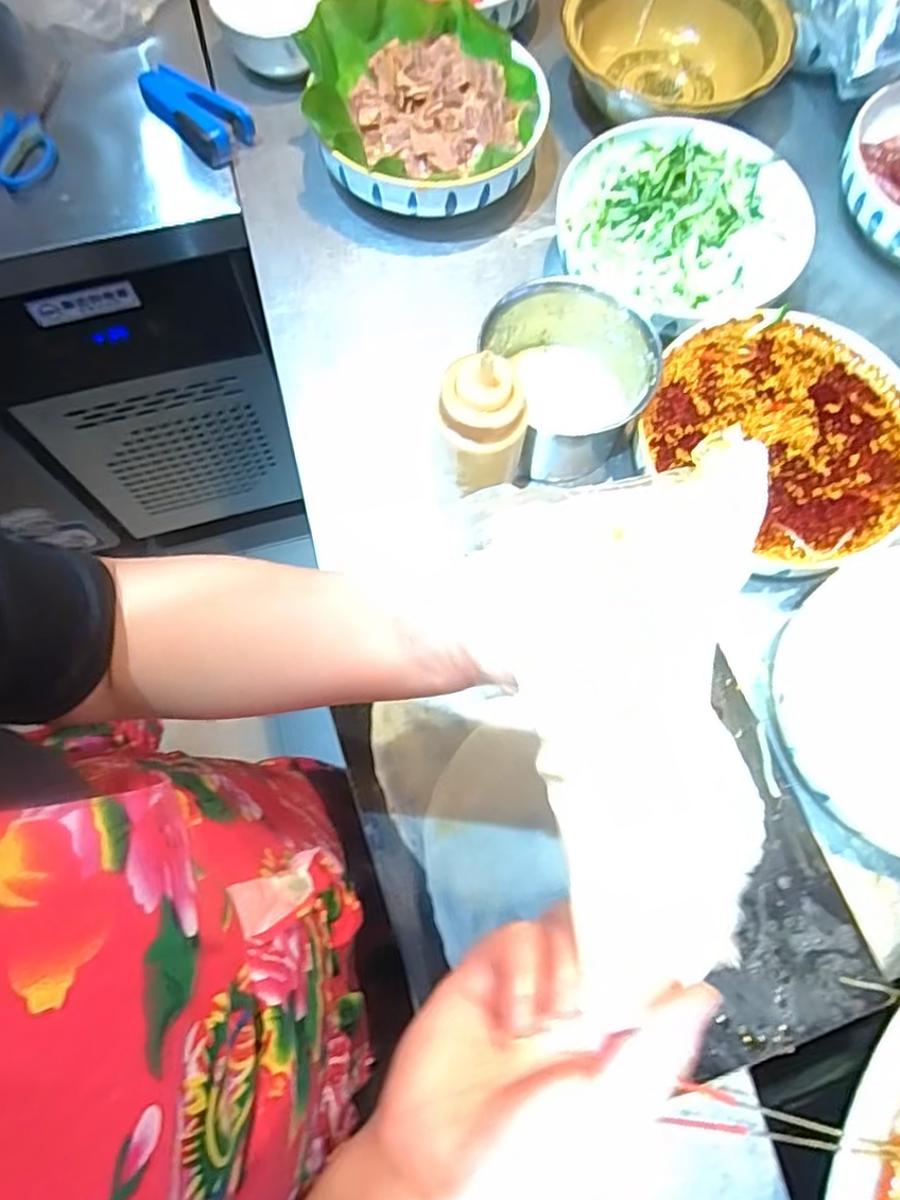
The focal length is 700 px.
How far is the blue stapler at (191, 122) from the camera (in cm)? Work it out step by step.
Endpoints: (140, 73), (232, 161)
Physical span ≈ 12.8 cm
Span in pixels = sqrt((232 - 140)^2 + (161 - 73)^2) = 127 px
Distance = focal length * physical span / span in pixels = 700 * 12.8 / 127 = 70.6 cm
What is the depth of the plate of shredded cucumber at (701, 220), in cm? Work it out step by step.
Endpoints: (554, 220), (816, 220)
Physical span ≈ 24.6 cm
Span in pixels = 816 - 554 = 262 px
Distance = focal length * physical span / span in pixels = 700 * 24.6 / 262 = 65.7 cm
